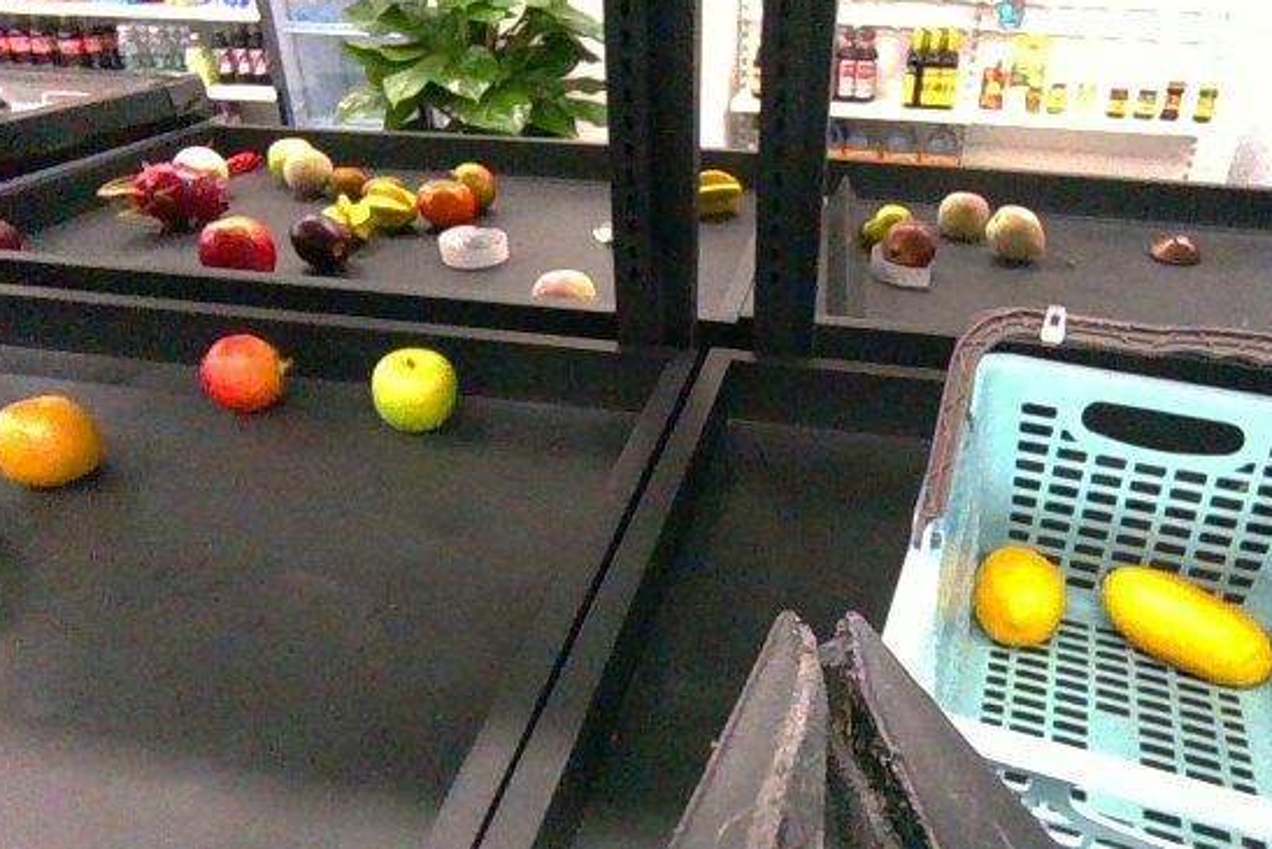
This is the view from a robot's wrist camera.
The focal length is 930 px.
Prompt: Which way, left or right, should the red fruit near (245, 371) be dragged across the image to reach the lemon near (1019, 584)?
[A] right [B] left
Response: [A]

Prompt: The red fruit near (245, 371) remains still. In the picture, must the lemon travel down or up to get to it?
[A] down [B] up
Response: [B]

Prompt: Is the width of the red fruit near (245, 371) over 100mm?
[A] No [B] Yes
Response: [A]

